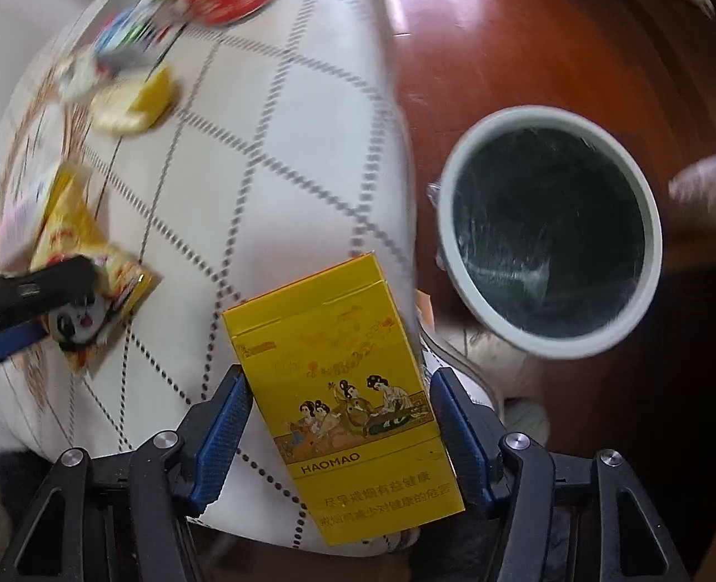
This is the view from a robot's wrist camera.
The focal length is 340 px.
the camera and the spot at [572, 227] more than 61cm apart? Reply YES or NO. NO
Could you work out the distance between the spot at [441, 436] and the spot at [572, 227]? 41.8cm
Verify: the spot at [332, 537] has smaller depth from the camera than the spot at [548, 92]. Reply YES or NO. YES
